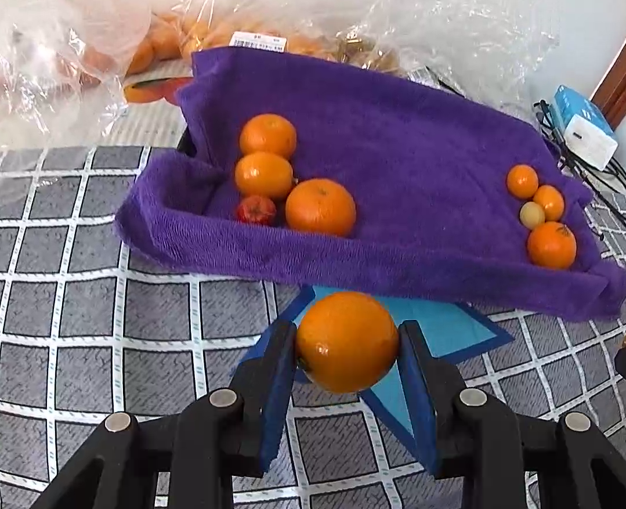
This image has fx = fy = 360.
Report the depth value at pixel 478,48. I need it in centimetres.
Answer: 34.9
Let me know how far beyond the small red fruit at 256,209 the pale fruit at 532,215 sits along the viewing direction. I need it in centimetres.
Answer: 5.7
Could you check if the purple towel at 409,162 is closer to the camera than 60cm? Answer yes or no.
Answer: yes
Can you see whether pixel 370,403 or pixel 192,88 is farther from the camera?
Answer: pixel 192,88
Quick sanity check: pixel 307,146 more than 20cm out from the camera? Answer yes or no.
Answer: yes
